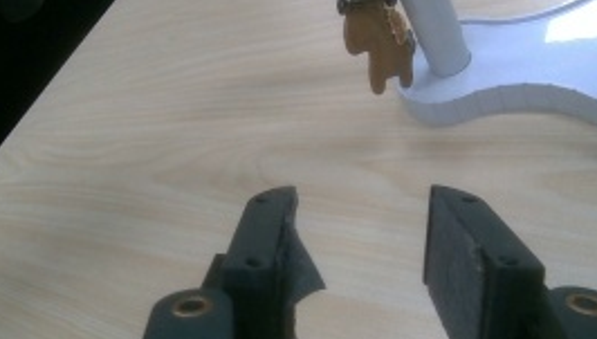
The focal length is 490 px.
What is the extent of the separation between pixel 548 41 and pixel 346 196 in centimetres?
11.3

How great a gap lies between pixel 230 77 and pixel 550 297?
1.048 feet

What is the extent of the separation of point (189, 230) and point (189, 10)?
0.276m

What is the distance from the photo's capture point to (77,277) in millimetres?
312

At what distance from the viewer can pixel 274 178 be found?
27.3 centimetres

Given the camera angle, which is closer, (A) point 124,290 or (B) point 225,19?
(A) point 124,290

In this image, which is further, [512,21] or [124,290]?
[124,290]

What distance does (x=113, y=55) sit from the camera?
51.4cm

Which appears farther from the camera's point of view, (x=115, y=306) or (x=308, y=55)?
(x=308, y=55)

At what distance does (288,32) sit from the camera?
359 millimetres

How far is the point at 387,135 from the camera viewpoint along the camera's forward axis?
24.8 centimetres

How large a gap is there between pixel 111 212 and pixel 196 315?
294 mm

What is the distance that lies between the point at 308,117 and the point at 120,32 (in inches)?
13.69

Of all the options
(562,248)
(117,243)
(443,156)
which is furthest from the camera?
(117,243)

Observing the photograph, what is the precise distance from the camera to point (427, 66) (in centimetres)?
24.4

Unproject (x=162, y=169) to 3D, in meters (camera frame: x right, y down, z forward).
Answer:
(-0.092, 0.000, 0.335)

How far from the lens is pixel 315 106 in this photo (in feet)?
0.959

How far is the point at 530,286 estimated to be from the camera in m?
0.071

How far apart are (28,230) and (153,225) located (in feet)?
0.476

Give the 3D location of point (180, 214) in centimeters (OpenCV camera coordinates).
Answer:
(-7.1, 2.7, 29.7)

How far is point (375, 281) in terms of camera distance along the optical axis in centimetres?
20.2

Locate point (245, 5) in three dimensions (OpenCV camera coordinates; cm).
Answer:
(-4.4, -13.9, 42.2)

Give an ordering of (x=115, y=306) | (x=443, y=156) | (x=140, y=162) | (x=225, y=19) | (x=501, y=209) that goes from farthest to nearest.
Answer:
(x=225, y=19) → (x=140, y=162) → (x=115, y=306) → (x=443, y=156) → (x=501, y=209)
